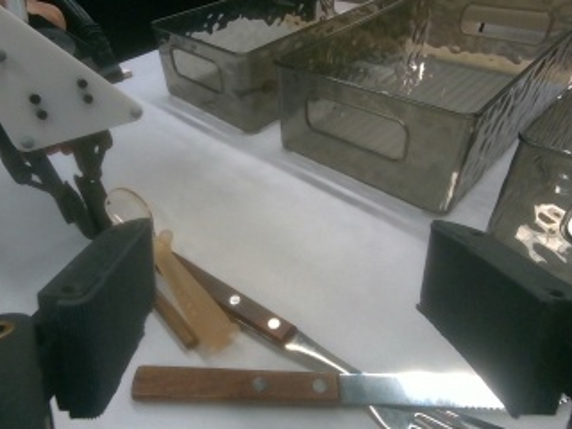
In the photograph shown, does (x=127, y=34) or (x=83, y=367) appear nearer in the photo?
(x=83, y=367)

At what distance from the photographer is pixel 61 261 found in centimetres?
25.5

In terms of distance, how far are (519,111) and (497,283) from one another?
26.1cm

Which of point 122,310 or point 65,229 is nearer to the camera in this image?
point 122,310

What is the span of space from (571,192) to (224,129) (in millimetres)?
276

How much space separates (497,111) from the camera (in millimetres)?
249

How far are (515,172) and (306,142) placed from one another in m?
0.153

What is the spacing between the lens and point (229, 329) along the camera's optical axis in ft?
0.655

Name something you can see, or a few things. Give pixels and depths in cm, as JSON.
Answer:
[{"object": "pale amber handle", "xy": [193, 299], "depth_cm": 21.1}, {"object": "serrated knife", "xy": [304, 385], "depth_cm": 17.9}]

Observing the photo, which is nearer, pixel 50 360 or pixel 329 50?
pixel 50 360

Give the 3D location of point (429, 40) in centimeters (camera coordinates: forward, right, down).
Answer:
(46.5, 16.6, -20.3)

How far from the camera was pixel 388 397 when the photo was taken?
0.179 meters

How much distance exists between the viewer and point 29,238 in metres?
0.274

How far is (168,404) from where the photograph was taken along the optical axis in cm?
18.2

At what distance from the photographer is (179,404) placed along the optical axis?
18.2cm

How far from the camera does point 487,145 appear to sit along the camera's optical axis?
0.267 meters

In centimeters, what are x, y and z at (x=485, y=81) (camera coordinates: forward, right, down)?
(41.8, 20.5, -13.8)

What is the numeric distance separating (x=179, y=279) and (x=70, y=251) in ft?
0.330
